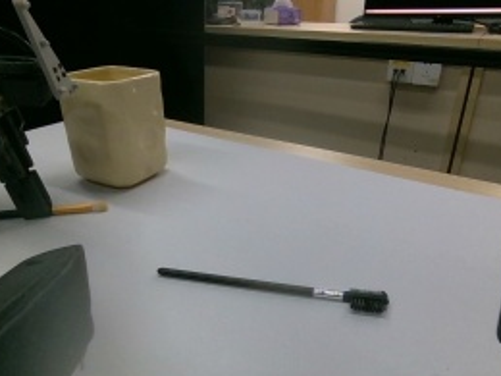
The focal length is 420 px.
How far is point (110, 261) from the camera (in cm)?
32.4
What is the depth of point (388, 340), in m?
0.250
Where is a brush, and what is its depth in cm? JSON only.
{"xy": [369, 301], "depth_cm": 27.5}
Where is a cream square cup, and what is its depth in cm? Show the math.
Position in the image: (112, 108)
Edge pixels: (66, 132), (165, 120)
Apparent size = sqrt((165 - 66)^2 + (132 - 120)^2) = 100 px
Physical size: about 10.2 cm
Distance from the camera = focal length * physical size / apparent size = 420 * 10.2 / 100 = 42.8 cm
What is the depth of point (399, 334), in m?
0.254
